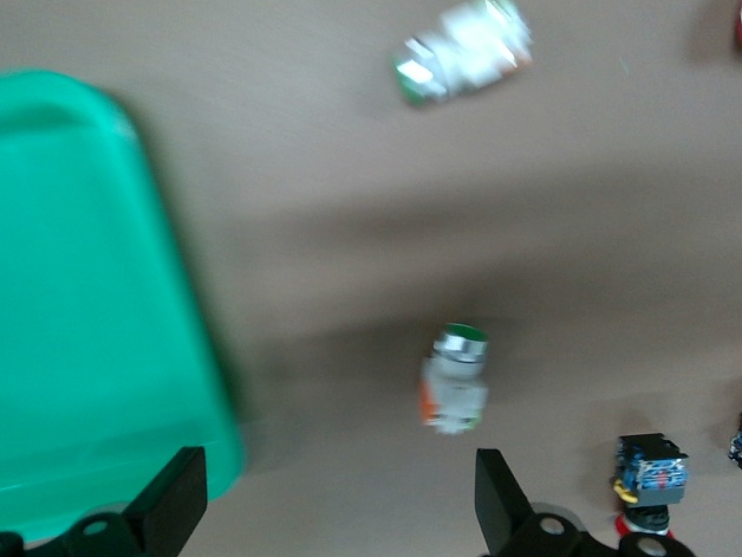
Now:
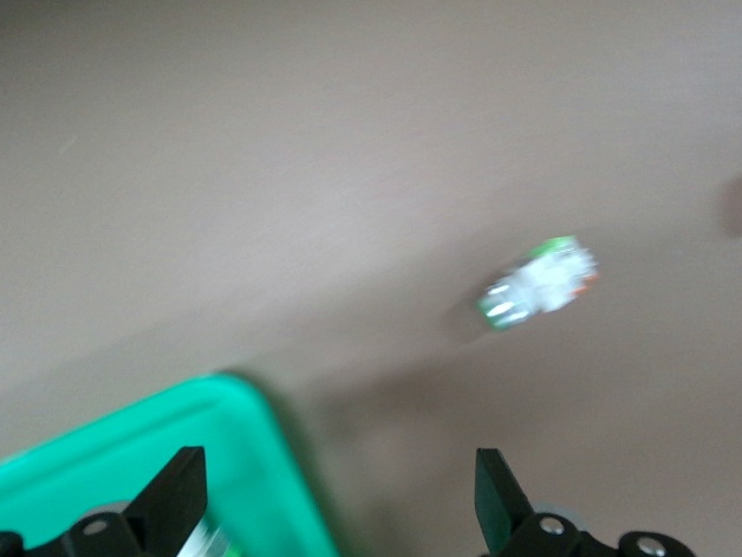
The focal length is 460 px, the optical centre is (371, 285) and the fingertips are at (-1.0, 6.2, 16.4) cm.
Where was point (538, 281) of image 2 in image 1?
[465, 44]
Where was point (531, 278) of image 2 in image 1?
[458, 38]
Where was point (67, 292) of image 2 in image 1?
out of view
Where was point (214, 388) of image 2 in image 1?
[73, 94]
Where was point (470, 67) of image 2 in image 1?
out of view
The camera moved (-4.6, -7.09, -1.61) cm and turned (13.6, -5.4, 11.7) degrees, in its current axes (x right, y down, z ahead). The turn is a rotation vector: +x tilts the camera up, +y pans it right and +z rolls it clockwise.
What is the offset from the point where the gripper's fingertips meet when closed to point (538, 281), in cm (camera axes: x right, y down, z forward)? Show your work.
Same point in image 1: (465, 44)
Lens distortion: small
With the camera's turn undone = (465, 44) rotated by (-13.6, 5.4, -11.7) degrees = (463, 150)
Disparity in y = 150 − 281 = -131 px
Pixels from centre = 150 − 285 = -135 px
Depth = (focal length × move down − pixels from centre × move ahead) ÷ disparity = (460 × (-7.09) − (-135) × (-1.61)) ÷ (-131) = (-3261.4 − 217.35) ÷ (-131) = -3478.75 ÷ (-131) = 26.6 cm
Right of the camera = (x − centre x) × depth ÷ focal length = (538 − 371) × 26.6 ÷ 460 = 9.7 cm
Down from the camera = (y − centre y) × depth ÷ focal length = (281 − 285) × 26.6 ÷ 460 = -0.2 cm
From the fingertips = (right, down, depth) − fingertips = (9.7, -0.2, 26.6) − (-1.0, 6.2, 16.4) = (10.7, -6.4, 10.2) cm
Between the fingers? no
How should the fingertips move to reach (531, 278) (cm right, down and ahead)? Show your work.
Same point in image 1: (458, 38)
Lens distortion: small
With the camera's turn undone = (458, 38) rotated by (-13.6, 5.4, -11.7) degrees = (455, 146)
Disparity in y = 146 − 278 = -132 px
Pixels from centre = 146 − 285 = -139 px
Depth = (focal length × move down − pixels from centre × move ahead) ÷ disparity = (460 × (-7.09) − (-139) × (-1.61)) ÷ (-132) = (-3261.4 − 223.79) ÷ (-132) = -3485.19 ÷ (-132) = 26.4 cm
Right of the camera = (x − centre x) × depth ÷ focal length = (531 − 371) × 26.4 ÷ 460 = 9.2 cm
Down from the camera = (y − centre y) × depth ÷ focal length = (278 − 285) × 26.4 ÷ 460 = -0.4 cm
From the fingertips = (right, down, depth) − fingertips = (9.2, -0.4, 26.4) − (-1.0, 6.2, 16.4) = (10.2, -6.6, 10.0) cm
Between the fingers? no
